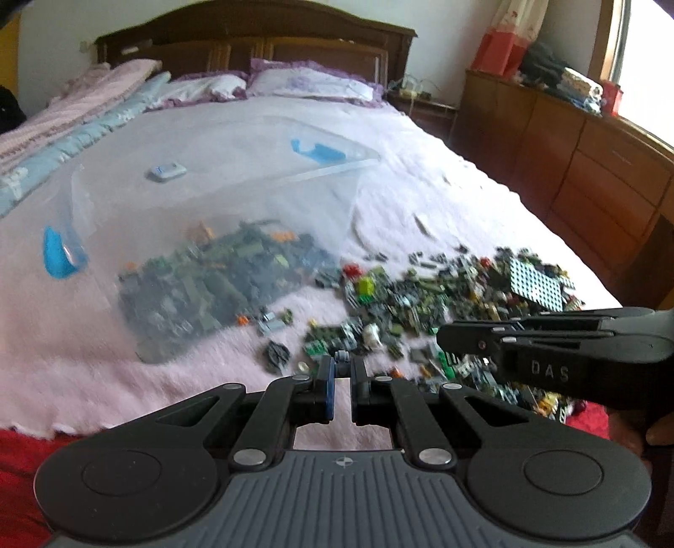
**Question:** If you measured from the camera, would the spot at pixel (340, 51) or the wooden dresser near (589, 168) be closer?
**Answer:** wooden dresser near (589, 168)

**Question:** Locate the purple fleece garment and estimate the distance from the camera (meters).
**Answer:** purple fleece garment not found

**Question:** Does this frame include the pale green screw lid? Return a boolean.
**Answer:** false

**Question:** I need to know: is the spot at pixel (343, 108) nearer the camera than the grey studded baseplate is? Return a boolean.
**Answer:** false

